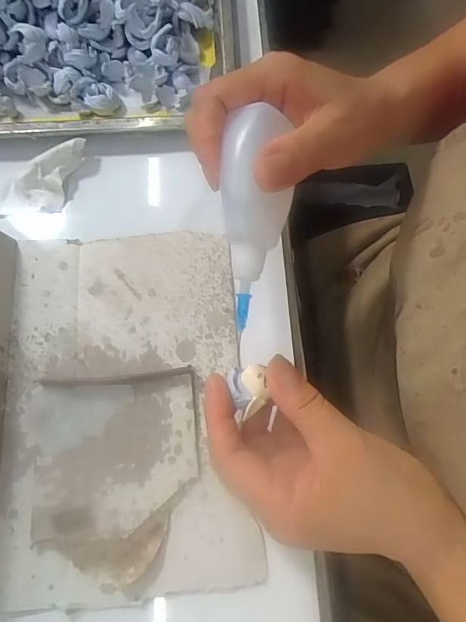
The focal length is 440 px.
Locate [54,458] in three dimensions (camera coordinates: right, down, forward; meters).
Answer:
(-0.112, 0.092, 0.278)

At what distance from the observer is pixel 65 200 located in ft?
1.114

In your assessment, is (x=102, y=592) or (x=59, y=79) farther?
(x=59, y=79)

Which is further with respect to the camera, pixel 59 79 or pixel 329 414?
pixel 59 79

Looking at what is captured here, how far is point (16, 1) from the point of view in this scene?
340mm

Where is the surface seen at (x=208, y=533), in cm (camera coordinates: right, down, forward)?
(-1.5, 13.2, 26.6)

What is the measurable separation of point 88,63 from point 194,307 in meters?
0.222

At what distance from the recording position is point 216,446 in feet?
0.706

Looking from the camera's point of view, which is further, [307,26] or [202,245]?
[307,26]

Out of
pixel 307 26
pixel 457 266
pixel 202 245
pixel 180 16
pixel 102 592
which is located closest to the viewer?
pixel 457 266

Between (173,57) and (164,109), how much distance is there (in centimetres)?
4.0

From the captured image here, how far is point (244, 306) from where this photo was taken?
0.209m

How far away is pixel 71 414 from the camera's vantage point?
0.286m

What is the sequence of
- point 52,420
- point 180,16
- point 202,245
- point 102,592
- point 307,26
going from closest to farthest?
point 102,592
point 52,420
point 202,245
point 180,16
point 307,26

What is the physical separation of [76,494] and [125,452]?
0.120 ft

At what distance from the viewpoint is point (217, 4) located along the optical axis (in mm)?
378

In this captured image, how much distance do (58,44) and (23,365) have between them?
0.257m

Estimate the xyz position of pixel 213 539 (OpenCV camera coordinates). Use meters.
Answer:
(-0.011, 0.135, 0.265)

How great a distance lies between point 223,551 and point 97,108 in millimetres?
337

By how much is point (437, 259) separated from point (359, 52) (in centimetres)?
181.7

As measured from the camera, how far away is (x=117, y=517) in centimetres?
26.7

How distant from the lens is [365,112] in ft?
0.719

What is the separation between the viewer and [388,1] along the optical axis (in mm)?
1600
